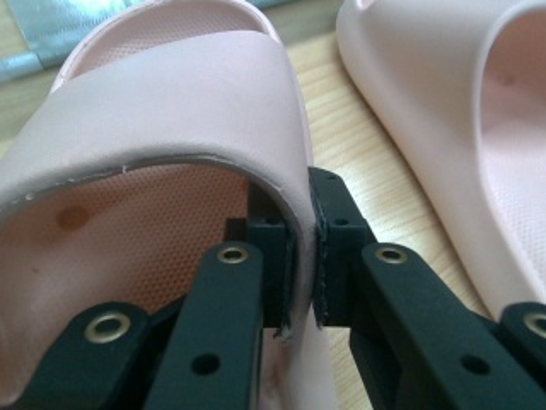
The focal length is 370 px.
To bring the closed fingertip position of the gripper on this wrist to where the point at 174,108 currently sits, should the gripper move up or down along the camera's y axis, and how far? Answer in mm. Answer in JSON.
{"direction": "up", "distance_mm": 19}

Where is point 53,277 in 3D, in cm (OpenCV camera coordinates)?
(-7.5, 2.5, 12.4)

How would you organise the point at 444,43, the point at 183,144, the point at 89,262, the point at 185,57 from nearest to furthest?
the point at 183,144
the point at 185,57
the point at 89,262
the point at 444,43

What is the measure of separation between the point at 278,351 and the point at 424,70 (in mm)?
152

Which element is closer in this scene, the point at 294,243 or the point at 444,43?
the point at 294,243

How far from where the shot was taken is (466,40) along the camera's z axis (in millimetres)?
155

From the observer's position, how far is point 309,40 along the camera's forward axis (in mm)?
257

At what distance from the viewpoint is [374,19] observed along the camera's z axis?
207mm

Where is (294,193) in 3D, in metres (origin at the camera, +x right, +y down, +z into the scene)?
(0.005, -0.003, 0.085)

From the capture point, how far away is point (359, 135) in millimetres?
214

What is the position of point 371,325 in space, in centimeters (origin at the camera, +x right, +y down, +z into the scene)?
(1.9, 2.4, 7.4)

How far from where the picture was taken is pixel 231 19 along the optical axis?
0.491ft

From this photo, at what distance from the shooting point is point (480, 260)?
0.525ft

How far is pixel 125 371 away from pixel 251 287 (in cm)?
2.4

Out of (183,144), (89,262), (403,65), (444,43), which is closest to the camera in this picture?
(183,144)

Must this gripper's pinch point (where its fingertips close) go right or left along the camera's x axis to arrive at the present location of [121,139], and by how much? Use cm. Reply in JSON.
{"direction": "left", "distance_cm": 3.7}

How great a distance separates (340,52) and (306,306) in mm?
198

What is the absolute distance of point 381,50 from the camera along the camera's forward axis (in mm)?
204

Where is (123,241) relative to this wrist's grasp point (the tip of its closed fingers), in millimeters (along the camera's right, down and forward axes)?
(-61, 19, 35)

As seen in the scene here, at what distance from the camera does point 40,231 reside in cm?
11.8

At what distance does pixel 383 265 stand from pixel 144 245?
102mm

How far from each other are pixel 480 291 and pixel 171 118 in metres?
0.150

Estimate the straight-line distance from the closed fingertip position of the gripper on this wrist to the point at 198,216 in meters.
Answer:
0.051

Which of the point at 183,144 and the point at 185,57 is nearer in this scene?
the point at 183,144

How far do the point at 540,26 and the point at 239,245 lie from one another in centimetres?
19.5

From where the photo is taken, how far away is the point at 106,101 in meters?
0.094

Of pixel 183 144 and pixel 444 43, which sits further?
pixel 444 43
